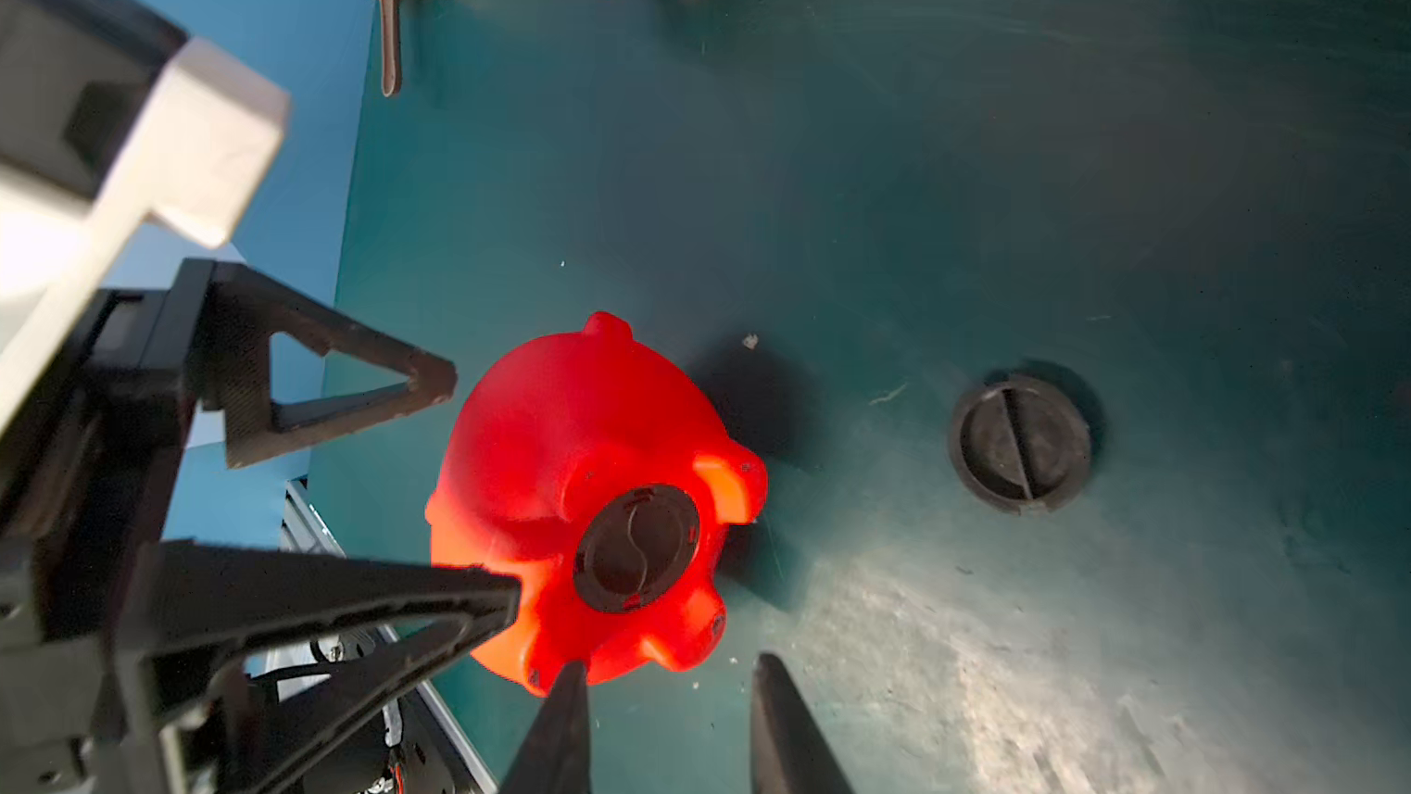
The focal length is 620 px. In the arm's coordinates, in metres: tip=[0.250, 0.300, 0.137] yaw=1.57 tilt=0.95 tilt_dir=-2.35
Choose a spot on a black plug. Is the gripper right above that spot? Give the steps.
Black plug: at (636, 548)
Where the gripper would land: (963, 589)
Error right in the picture ≈ -0.072 m
Error up in the picture ≈ 0.009 m
Picture right, in the arm's axes = (cos(yaw), sin(yaw)) = (cos(1.57), sin(1.57)) = (0.001, 1.000)
Picture up, in the arm's axes = (-sin(yaw), cos(yaw)) = (-1.000, 0.001)
Move = error right * picture right + error up * picture up = -0.072 * (0.001, 1.000) + 0.009 * (-1.000, 0.001) = (-0.009, -0.072) m
New position = tip + move = (0.250, 0.300) + (-0.009, -0.072) = (0.241, 0.228) m
Length of the move = sqrt((-0.009)^2 + (-0.072)^2) = 0.073 m
Lined up (within 0.02 m)? 0.073 >= 0.02, so no
